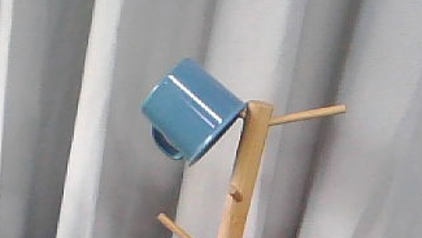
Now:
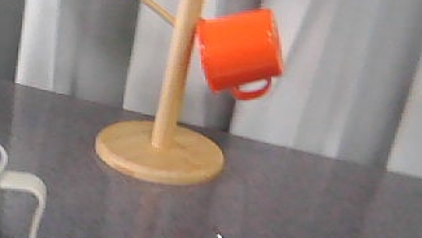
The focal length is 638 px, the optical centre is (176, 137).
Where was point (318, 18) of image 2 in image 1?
out of view
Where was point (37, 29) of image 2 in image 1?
[71, 229]
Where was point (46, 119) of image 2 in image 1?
out of view
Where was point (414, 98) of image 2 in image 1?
out of view
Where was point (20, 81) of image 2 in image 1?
out of view
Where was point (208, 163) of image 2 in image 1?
out of view
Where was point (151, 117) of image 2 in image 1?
out of view
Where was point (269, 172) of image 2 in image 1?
out of view
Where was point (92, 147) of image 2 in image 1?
out of view
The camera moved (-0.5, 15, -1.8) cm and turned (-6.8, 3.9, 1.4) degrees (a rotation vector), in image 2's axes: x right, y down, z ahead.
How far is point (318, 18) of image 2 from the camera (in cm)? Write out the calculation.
Same point in image 1: out of view, so can't triangulate
Depth ≈ 67.5 cm
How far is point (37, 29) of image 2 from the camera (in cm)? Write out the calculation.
Same point in image 1: (71, 229)
Lens distortion: small
With the camera's turn undone = (71, 229) rotated by (6.8, -3.9, -1.4) degrees = (28, 156)
Shift in y = 156 − 29 = 127 px
Pixels from centre = 156 − 137 = 19 px
Depth = (focal length × move down − pixels from centre × move ahead) ÷ shift = (638 × 15 − 19 × (-1.8)) ÷ 127 = (9570 − (-34.2)) ÷ 127 = 9604.2 ÷ 127 = 75.6 cm
